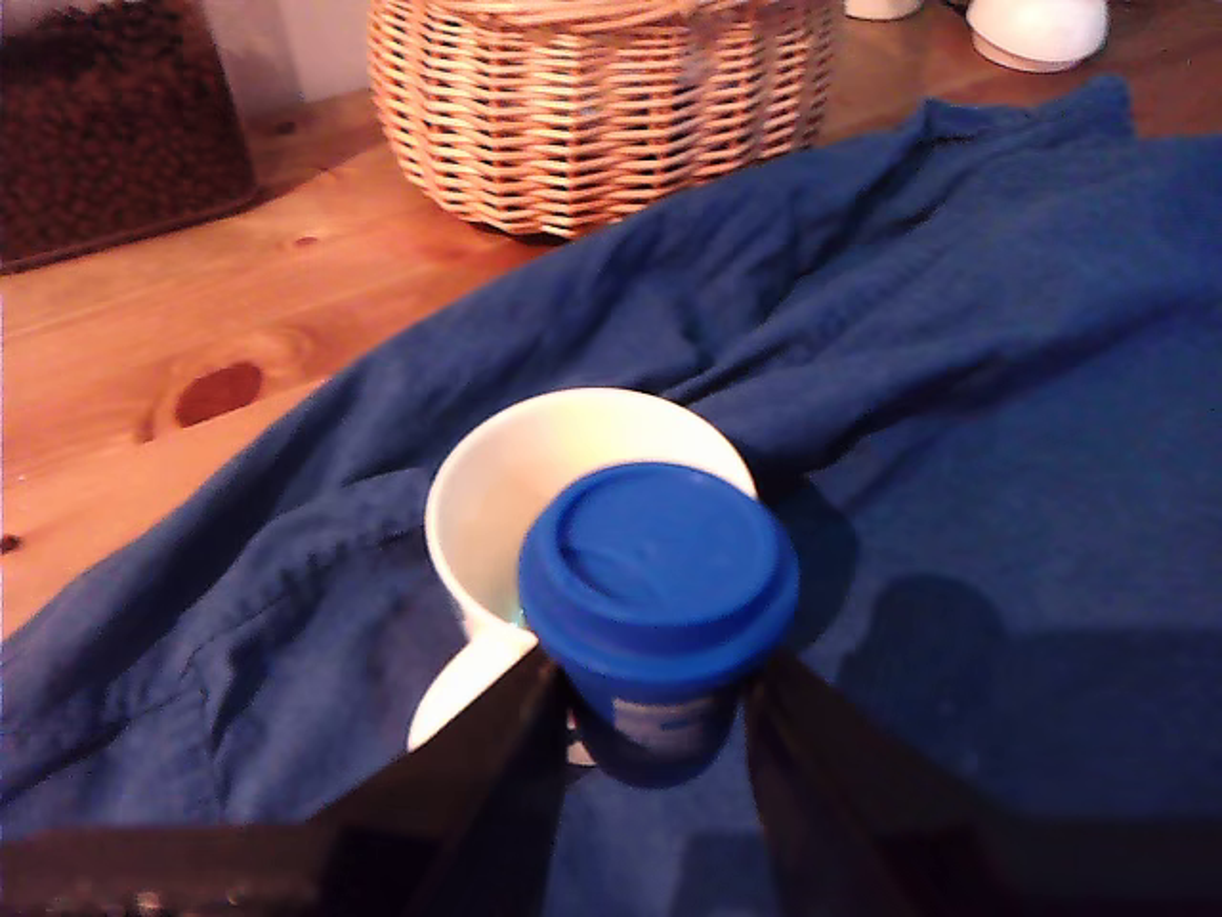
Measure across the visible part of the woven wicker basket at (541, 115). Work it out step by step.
Physical size ≈ 19.9 cm
Edges: (382, 118), (820, 118)
Apparent size = 820 - 382 = 438 px
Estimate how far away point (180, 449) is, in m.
0.330
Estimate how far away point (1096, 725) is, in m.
0.255
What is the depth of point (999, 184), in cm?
38.7
